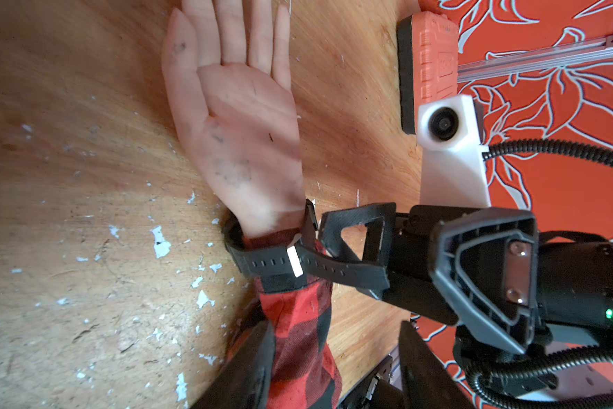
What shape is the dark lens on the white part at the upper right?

Round

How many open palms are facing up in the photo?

One

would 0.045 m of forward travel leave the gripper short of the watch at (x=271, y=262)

yes

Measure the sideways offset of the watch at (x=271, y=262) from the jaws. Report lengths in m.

0.042 m left

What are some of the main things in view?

A hand, a plaid sleeve, a black strap, a wooden surface, robot parts, a red floral-patterned surface

